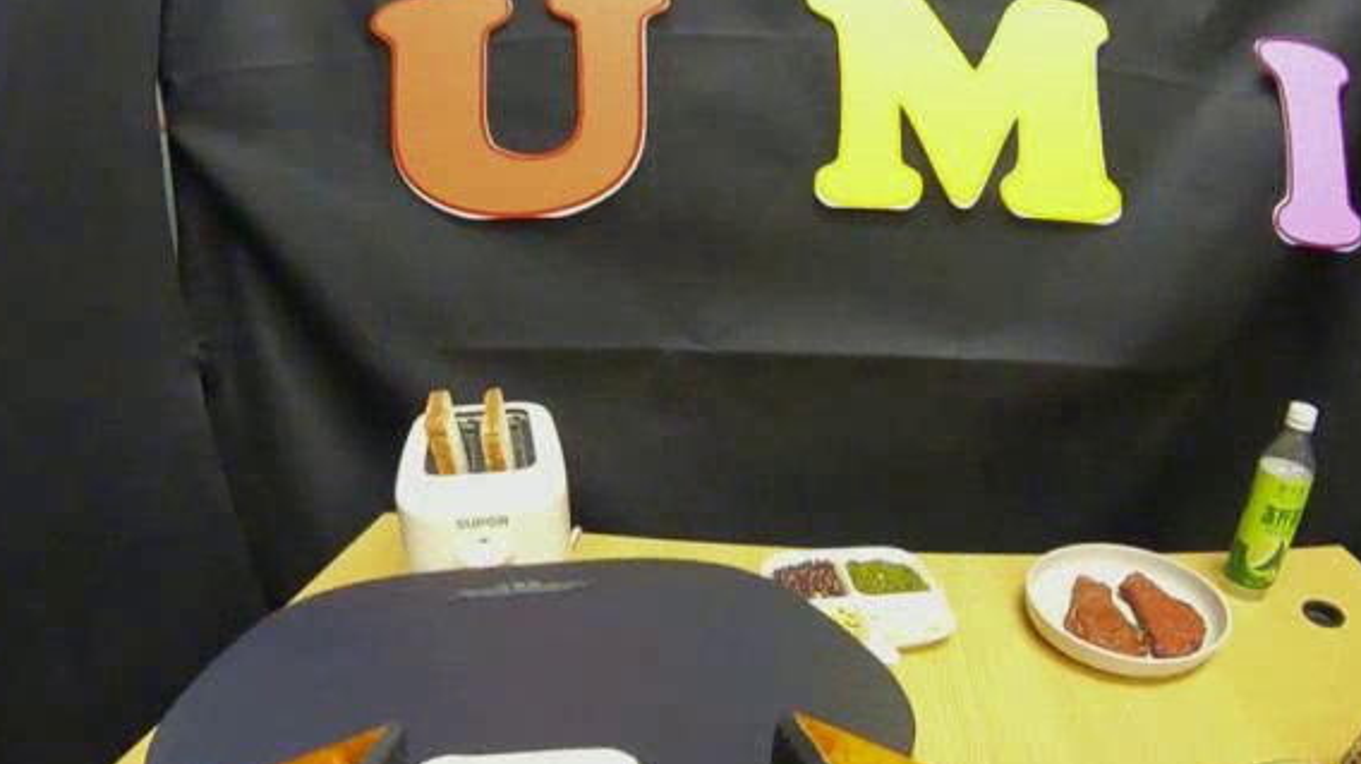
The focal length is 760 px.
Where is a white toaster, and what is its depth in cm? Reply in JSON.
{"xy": [485, 496], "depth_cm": 48.9}
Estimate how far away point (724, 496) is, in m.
0.81
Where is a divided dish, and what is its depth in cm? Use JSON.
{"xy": [866, 585], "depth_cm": 60.3}
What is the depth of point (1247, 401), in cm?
66.2
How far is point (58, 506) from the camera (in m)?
0.65
